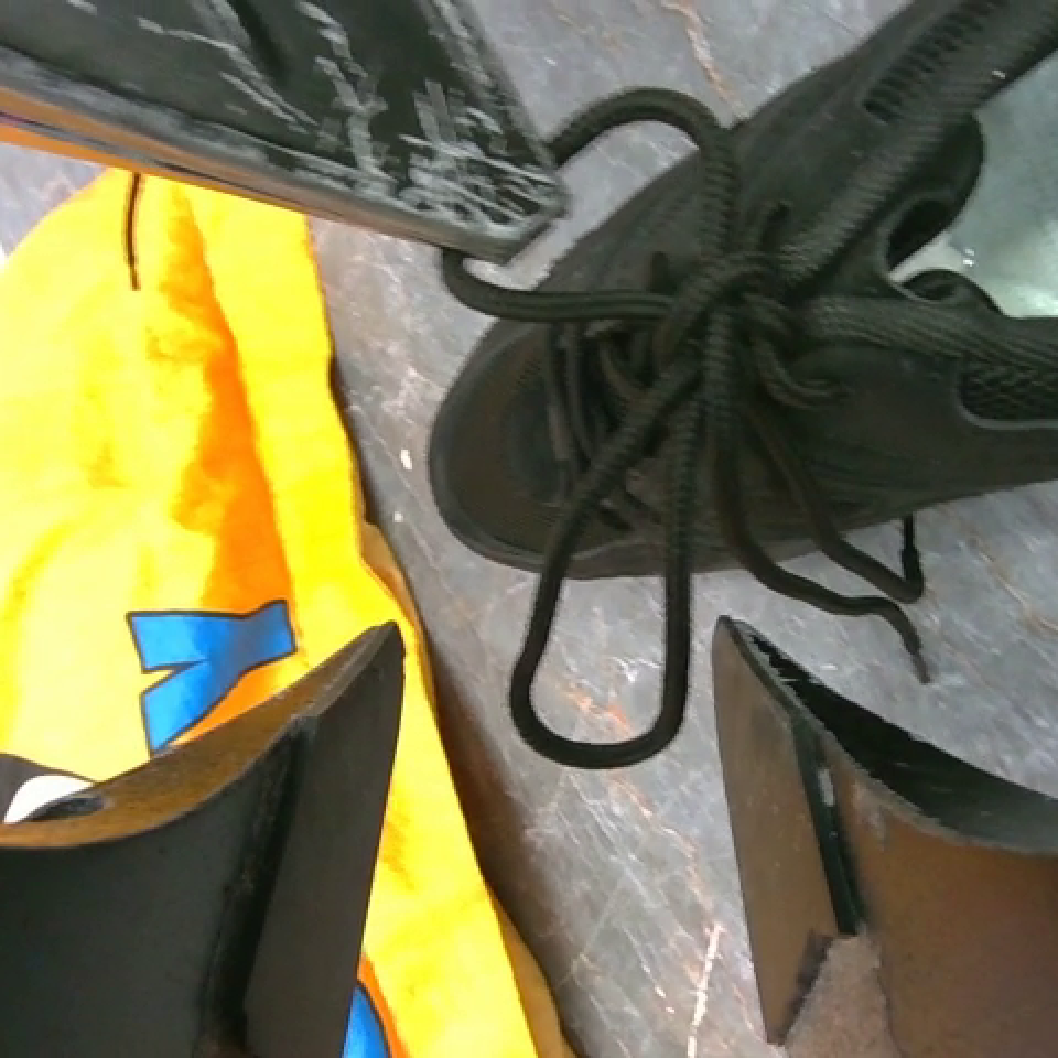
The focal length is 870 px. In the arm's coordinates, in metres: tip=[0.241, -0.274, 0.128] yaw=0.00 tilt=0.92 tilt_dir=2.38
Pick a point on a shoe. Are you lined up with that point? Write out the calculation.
Shoe: pixel (904, 303)
Spot straight below the gripper: (864, 509)
Error right in the picture ≈ 0.049 m
Error up in the picture ≈ 0.057 m
Picture right, in the arm's axes = (cos(yaw), sin(yaw)) = (cos(0.00), sin(0.00)) = (1.000, 0.000)
Picture up, in the arm's axes = (-sin(yaw), cos(yaw)) = (0.000, 1.000)
Move = error right × picture right + error up × picture up = 0.049 × (1.000, 0.000) + 0.057 × (0.000, 1.000) = (0.049, 0.057) m
New position = tip + move = (0.241, -0.274) + (0.049, 0.057) = (0.290, -0.217) m
Distance to move = √(0.049² + 0.057²) = 0.075 m
Lined up (within 0.02 m)? 0.075 ≥ 0.02, so no
